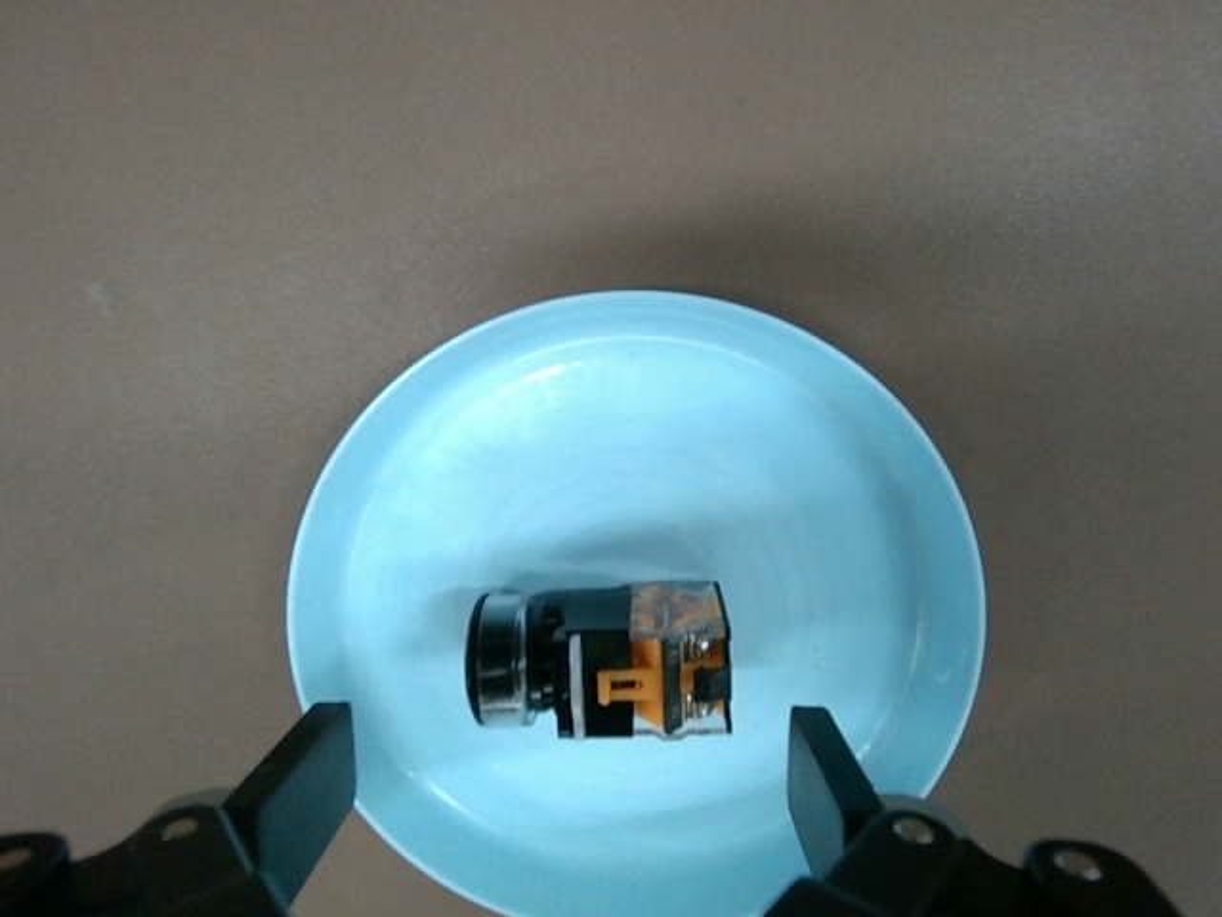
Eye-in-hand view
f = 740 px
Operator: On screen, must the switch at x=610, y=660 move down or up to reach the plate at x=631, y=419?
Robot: up
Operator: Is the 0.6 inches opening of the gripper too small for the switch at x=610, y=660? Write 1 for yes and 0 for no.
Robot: 1
